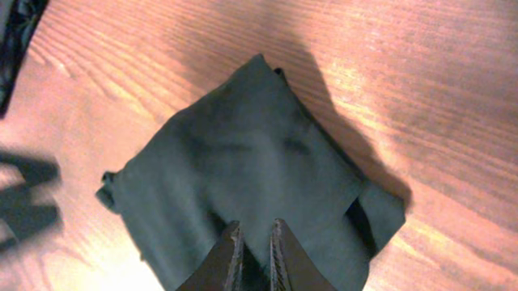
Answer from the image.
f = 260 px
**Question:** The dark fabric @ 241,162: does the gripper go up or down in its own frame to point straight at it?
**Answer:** Down.

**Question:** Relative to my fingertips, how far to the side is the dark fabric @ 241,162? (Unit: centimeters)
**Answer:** 1.2 centimeters left.

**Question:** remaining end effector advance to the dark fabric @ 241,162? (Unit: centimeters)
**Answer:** 10.2 centimeters.

